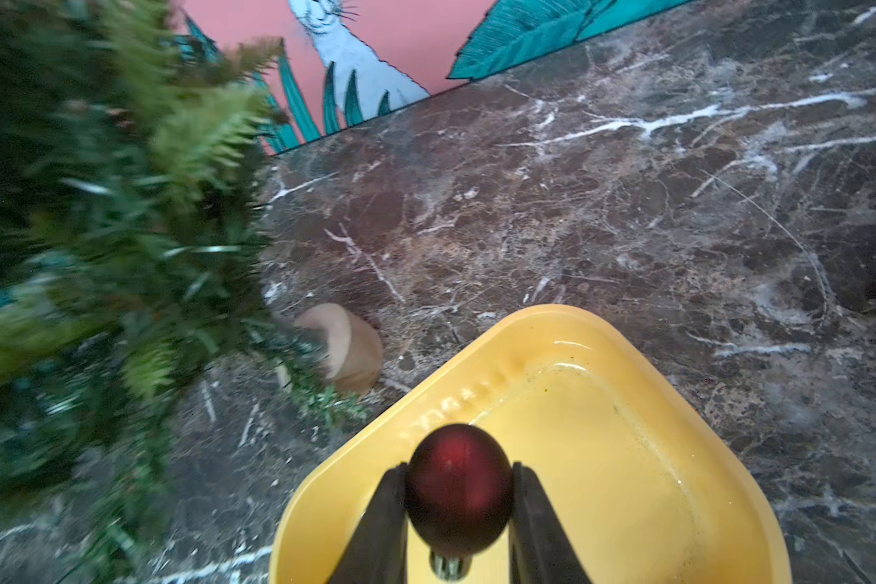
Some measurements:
the tray seen at [662, 500] camera distance (centimetres) = 20
the red ball seen at [457, 487] camera distance (centimetres) = 8
the tray seen at [662, 500] / the red ball seen at [457, 487] distance (centimetres) = 18
